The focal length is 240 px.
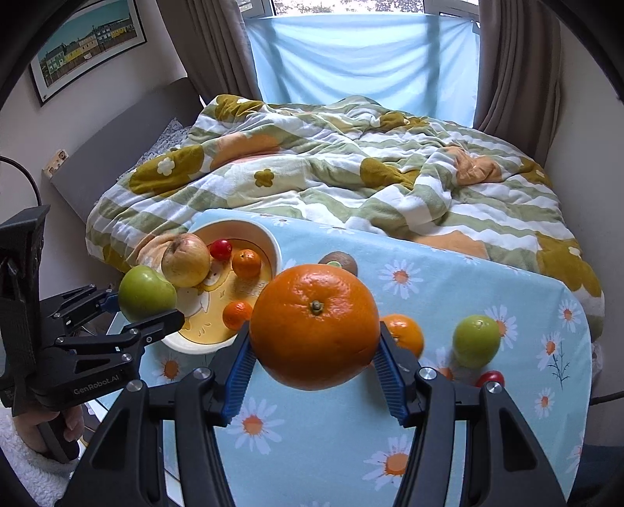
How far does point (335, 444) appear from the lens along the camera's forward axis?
0.188 m

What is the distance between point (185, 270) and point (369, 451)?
11.49 inches

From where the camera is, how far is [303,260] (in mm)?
319

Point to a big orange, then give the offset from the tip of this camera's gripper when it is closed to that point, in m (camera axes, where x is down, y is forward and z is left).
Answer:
(314, 326), offset (-0.015, -0.043, 0.000)

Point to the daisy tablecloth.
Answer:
(320, 437)

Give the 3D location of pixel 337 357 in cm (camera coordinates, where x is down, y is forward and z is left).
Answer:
(3.3, 8.3, -0.9)

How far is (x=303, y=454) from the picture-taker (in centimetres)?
18.5

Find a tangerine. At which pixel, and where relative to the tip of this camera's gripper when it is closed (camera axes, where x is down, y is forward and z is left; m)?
[406, 334], offset (0.024, 0.067, -0.082)

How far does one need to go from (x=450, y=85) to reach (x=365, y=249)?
1323 mm

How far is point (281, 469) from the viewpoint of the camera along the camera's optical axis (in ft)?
0.578

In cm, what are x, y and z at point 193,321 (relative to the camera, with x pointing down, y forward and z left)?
(7.2, 28.1, 15.7)

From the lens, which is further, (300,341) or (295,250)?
(295,250)

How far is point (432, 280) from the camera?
0.893 feet

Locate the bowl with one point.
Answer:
[275,244]

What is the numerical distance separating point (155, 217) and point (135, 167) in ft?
1.737

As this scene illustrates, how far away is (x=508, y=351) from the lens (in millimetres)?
200

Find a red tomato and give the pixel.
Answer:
[490, 377]

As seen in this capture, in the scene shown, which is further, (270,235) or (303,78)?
(303,78)

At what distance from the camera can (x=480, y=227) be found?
51.1cm

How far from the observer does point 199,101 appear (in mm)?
1208

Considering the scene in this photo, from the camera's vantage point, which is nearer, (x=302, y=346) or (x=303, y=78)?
(x=302, y=346)

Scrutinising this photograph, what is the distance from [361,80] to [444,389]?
1504mm

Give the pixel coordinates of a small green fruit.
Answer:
(477,341)
